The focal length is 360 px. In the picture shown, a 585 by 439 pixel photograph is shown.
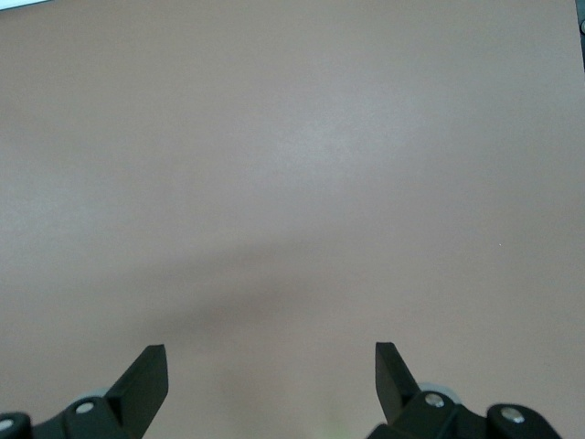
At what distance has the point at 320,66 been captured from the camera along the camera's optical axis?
64.1 cm

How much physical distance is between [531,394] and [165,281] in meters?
0.733

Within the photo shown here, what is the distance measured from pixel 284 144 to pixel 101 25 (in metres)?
0.398

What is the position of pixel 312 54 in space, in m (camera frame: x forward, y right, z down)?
(0.640, 0.031, -0.303)

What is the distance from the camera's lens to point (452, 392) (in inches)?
25.28

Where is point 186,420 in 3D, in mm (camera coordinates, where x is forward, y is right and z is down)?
(683, -210, 388)

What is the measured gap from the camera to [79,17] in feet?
2.093

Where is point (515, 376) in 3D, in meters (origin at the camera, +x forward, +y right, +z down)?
(0.673, 0.423, 0.299)

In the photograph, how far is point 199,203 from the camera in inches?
25.89

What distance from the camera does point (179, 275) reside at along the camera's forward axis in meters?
0.664

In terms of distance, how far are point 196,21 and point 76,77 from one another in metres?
0.245

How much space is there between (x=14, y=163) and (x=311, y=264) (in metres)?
0.585

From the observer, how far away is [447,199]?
2.145 feet

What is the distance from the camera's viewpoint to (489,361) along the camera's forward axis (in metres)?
0.671

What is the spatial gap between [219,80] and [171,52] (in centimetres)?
10.2

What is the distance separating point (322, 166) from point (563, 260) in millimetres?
488

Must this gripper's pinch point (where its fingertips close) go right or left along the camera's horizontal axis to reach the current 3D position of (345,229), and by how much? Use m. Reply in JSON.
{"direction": "right", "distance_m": 0.106}

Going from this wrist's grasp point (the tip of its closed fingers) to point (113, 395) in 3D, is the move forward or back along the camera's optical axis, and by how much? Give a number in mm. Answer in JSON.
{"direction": "back", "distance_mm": 48}

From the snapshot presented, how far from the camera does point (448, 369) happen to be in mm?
673

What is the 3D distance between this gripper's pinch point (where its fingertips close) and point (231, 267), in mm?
512

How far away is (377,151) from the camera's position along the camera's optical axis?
0.649 m

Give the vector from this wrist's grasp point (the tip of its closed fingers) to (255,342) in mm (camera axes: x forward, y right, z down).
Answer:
(509, -64, 172)
